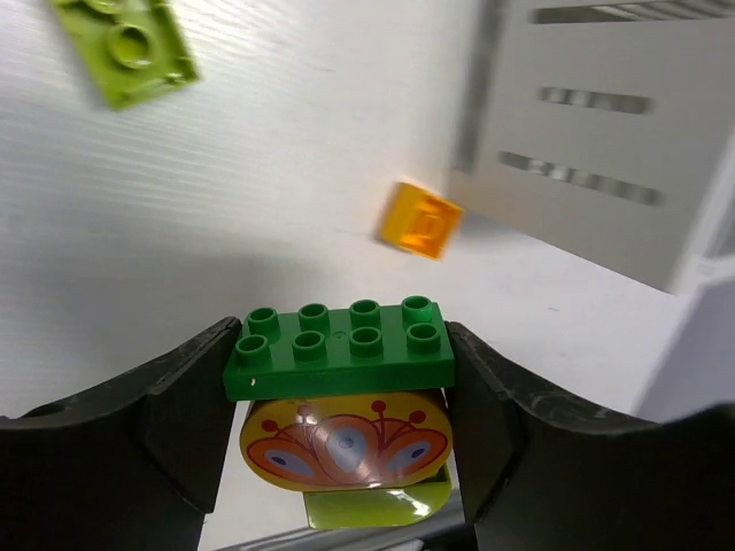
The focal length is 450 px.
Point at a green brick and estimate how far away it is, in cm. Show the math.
Position in the image: (369, 347)
Endpoints: (231, 356), (448, 340)
Size in the image = √((448 − 231)² + (356 − 340)²) = 218 px
Real size ≈ 6.1 cm
Depth = focal length × real size / size in the image = 450 × 6.1 / 218 = 12.6 cm
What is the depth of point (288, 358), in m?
0.12
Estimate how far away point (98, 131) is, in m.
0.17
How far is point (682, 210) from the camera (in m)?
0.16
